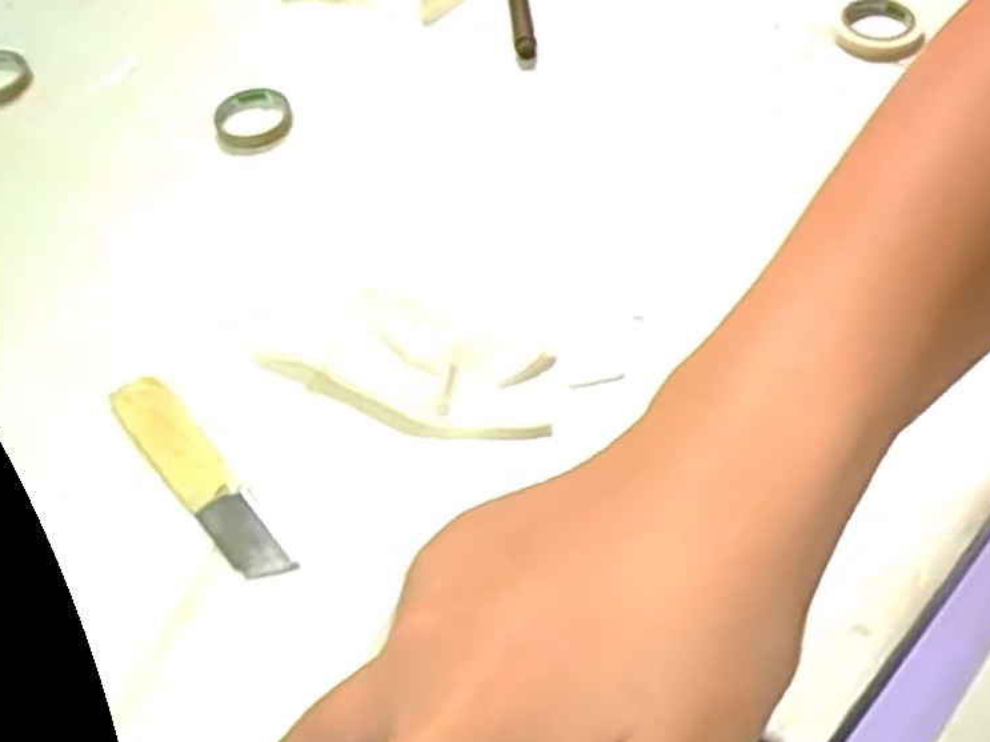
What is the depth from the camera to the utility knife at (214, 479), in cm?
36.9
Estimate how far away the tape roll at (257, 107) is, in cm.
47.5
